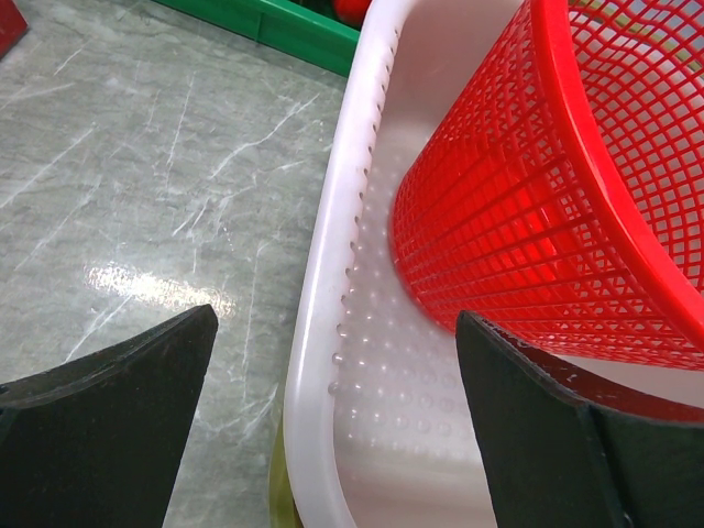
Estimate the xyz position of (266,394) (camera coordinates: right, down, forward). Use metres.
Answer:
(-0.064, 0.097, 0.328)

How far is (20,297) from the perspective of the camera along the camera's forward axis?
0.954ft

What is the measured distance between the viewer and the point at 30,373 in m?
0.28

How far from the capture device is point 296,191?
1.214 feet

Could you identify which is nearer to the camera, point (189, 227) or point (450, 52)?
point (450, 52)

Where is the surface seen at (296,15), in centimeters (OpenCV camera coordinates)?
(-4.3, -19.8, 33.8)

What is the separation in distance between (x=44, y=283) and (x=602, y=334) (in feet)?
1.12

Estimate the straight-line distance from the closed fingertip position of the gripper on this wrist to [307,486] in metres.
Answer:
0.06

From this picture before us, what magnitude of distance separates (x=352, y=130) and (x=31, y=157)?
0.26 m

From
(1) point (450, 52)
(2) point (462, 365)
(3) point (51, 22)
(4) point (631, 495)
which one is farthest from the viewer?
(3) point (51, 22)

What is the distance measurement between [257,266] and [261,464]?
0.491 feet

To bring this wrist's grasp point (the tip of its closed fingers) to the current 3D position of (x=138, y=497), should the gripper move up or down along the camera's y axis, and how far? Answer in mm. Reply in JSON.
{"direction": "down", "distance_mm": 36}

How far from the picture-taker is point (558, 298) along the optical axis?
18.7cm

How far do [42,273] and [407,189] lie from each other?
26.3 centimetres

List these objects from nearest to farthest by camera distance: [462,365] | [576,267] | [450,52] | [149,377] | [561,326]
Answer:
[149,377] → [462,365] → [576,267] → [561,326] → [450,52]

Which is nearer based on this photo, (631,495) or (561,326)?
(631,495)

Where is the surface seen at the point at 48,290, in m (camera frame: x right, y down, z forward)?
(-0.210, 0.017, 0.297)

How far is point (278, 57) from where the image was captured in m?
0.39

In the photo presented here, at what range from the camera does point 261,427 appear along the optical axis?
322mm

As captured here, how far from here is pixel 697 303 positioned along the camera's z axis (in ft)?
0.43

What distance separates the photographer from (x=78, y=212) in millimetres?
313

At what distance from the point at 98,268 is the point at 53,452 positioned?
0.904ft

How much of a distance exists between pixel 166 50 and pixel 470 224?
0.30 metres

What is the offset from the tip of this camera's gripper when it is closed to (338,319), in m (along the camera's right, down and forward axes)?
(0.001, 0.003, 0.020)

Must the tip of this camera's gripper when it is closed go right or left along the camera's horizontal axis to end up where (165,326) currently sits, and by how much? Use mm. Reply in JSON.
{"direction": "left", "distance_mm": 47}

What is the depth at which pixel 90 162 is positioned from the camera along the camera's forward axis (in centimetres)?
32.3

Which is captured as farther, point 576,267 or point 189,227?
point 189,227
